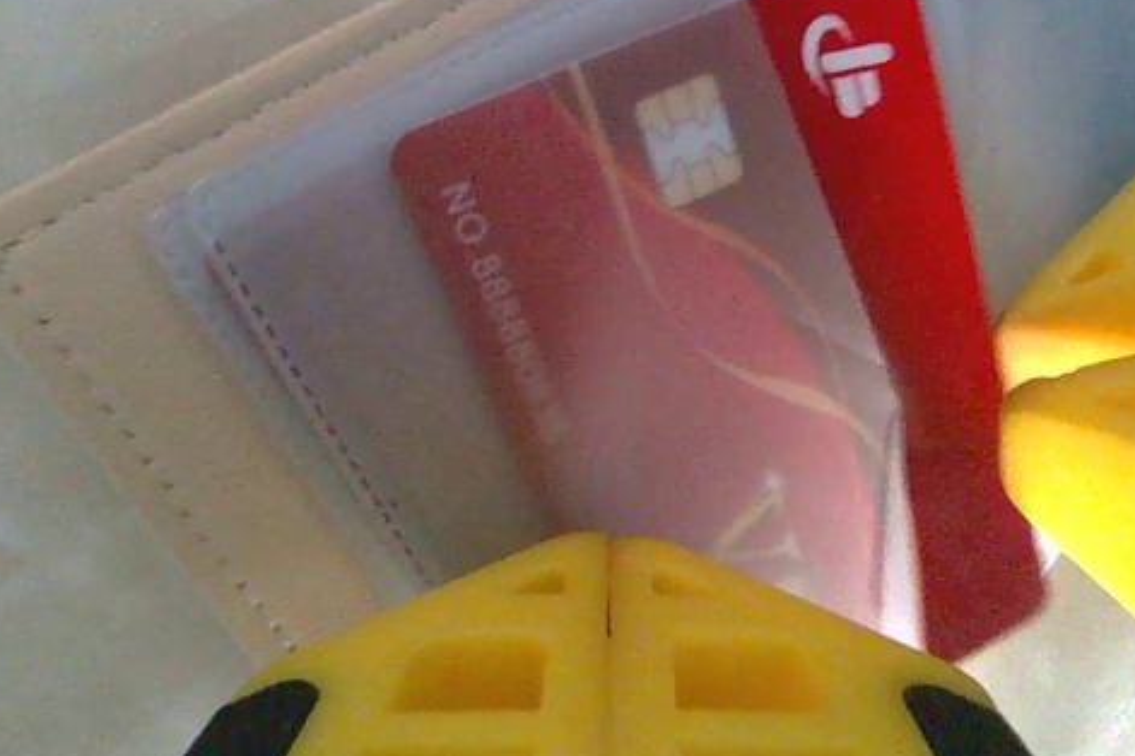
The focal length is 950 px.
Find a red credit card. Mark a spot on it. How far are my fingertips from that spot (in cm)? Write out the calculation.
Where the fingertips would meet: pixel (609, 587), depth ≈ 9.4 cm
Red credit card: pixel (700, 234), depth ≈ 9.8 cm
Ahead = object depth - fingertip depth = 9.8 - 9.4 = 0.4 cm
Right of the fingertips ≈ 0.9 cm
Down from the fingertips ≈ -3.5 cm
Straight-line distance = sqrt(ahead^2 + right^2 + down^2) = sqrt(0.4^2 + 0.9^2 + (-3.5)^2) = 3.6 cm
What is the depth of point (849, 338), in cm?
10.5
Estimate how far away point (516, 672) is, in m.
0.073
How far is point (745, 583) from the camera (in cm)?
8.0
